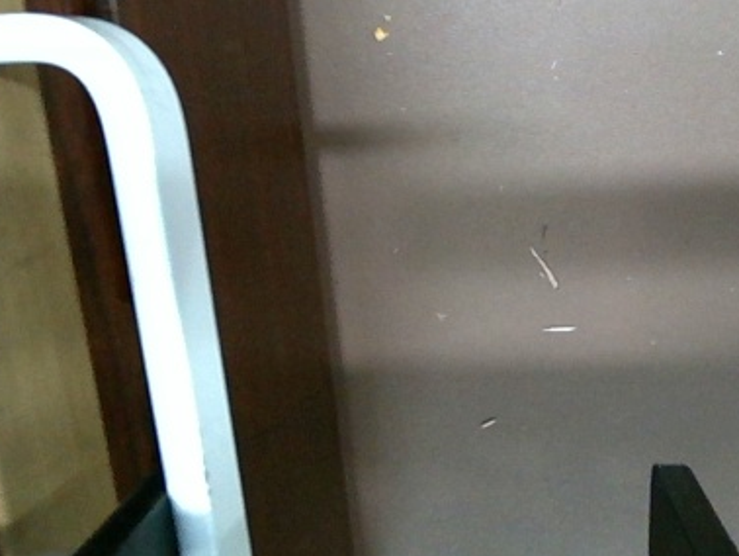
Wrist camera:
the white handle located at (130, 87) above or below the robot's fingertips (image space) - Above.
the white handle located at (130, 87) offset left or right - 5 centimeters to the left.
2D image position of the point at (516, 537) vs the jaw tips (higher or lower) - Lower.
